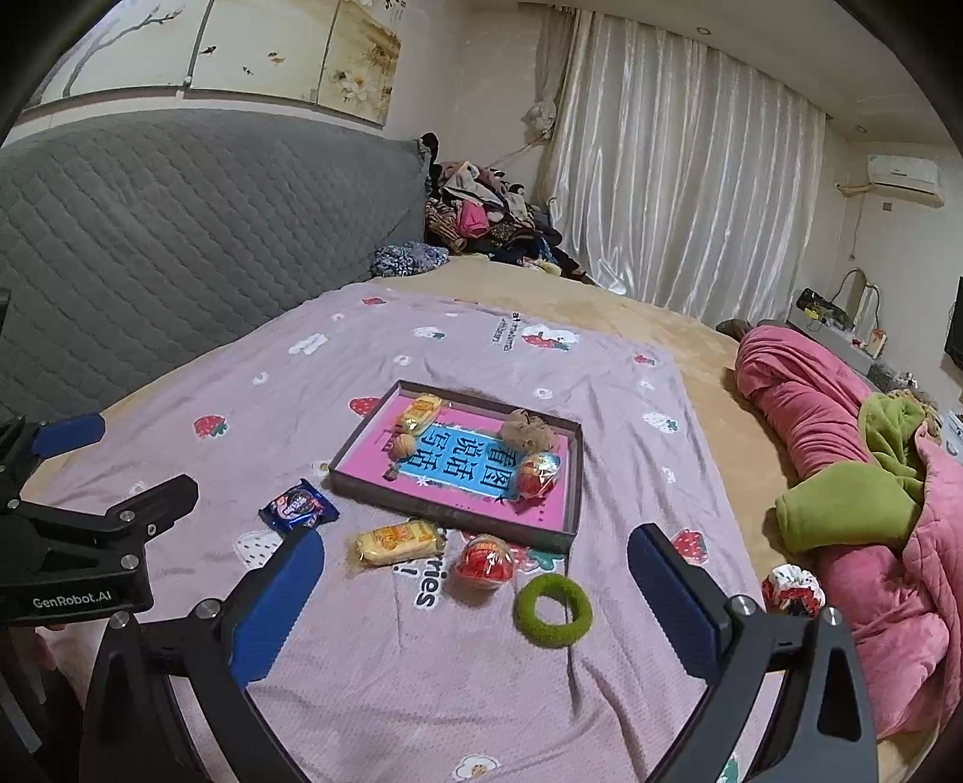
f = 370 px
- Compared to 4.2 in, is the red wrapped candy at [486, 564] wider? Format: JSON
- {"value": false}
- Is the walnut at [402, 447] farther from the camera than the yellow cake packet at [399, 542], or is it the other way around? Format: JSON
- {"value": "walnut"}
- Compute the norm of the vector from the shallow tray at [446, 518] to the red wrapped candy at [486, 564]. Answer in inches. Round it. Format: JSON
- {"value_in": 4}
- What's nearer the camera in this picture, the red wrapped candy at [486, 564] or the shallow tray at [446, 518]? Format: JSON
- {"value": "red wrapped candy"}
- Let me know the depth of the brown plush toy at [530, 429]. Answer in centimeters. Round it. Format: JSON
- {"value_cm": 49}
